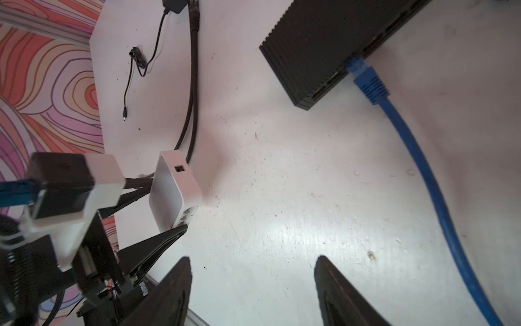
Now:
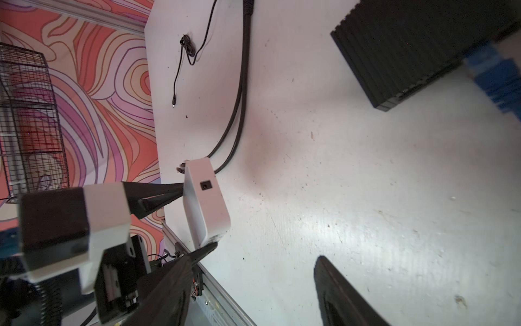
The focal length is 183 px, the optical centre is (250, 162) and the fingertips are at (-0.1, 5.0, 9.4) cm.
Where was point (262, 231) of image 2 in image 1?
[220, 234]
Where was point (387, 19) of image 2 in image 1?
[296, 37]
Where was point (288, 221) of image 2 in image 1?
[243, 219]
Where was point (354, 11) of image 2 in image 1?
[274, 30]
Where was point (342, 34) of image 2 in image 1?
[267, 48]
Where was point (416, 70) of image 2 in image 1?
[318, 75]
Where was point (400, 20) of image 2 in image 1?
[304, 37]
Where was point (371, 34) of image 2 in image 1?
[287, 48]
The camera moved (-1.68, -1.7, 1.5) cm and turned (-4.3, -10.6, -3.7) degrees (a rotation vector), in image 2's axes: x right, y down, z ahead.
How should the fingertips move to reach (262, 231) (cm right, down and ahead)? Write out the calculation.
Same point in image 1: (220, 234)
Lens distortion: small
With the camera's turn undone = (220, 234) rotated by (4.3, 10.6, 3.7) degrees = (250, 217)
Shift in y = 217 - 231 = -14 px
Pixels from centre = 217 - 162 = 55 px
Depth = (focal length · move down - pixels from centre · move ahead) / shift = (183 · (-1.7) - 55 · 1.5) / (-14) = (-311.1 - 82.5) / (-14) = -393.6 / (-14) = 28.1 cm
Right of the camera ≈ 1.9 cm
Down from the camera ≈ 9.9 cm
From the fingertips = (right, down, depth) - fingertips = (1.9, 9.9, 28.1) - (-0.1, 5.0, 9.4) = (2.0, 4.9, 18.7) cm
If I closed now, would that point be between the fingertips? no
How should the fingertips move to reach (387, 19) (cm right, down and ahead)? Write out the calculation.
Same point in image 1: (296, 37)
Lens distortion: small
With the camera's turn undone = (296, 37) rotated by (4.3, 10.6, 3.7) degrees = (348, 10)
Shift in x = 348 - 387 = -39 px
Pixels from centre = 348 - 250 = 98 px
Depth = (focal length · move right - pixels from centre · move ahead) / shift = (183 · (-1.68) - 98 · 1.5) / (-39) = (-307.44 - 147) / (-39) = -454.44 / (-39) = 11.7 cm
Right of the camera ≈ 8.9 cm
Down from the camera ≈ -8.6 cm
From the fingertips = (right, down, depth) - fingertips = (8.9, -8.6, 11.7) - (-0.1, 5.0, 9.4) = (9.0, -13.6, 2.3) cm
If I closed now, would that point be between the fingertips? no
